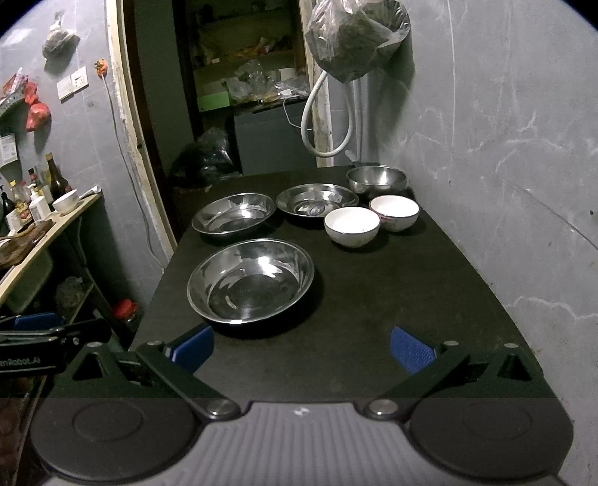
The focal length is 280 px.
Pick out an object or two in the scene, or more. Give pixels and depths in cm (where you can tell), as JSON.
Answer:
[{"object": "steel bowl", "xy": [375, 179]}, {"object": "black table", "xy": [373, 298], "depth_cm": 33.4}, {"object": "large steel plate", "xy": [250, 286], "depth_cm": 36.6}]

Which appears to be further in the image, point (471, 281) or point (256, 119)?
point (256, 119)

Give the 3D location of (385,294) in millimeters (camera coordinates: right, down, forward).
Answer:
(105, 45, 336)

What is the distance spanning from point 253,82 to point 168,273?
6.594 ft

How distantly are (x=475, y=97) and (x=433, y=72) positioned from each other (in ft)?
0.404

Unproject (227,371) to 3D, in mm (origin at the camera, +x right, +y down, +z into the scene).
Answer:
(-79, 118, 266)

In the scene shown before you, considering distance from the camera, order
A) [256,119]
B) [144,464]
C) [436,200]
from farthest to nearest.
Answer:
[256,119] > [436,200] > [144,464]

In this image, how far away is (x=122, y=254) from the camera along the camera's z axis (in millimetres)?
1125

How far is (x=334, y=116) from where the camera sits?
0.893m

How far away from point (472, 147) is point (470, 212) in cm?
9.8

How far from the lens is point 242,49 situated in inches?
65.33

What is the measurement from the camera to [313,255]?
41.9cm

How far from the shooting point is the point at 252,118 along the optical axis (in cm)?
121.4

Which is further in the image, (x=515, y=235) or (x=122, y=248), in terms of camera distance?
(x=122, y=248)

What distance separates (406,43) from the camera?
39.7 centimetres

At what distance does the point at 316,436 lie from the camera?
4.6 cm

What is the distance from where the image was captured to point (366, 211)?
0.443 m

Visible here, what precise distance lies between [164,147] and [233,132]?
530 millimetres
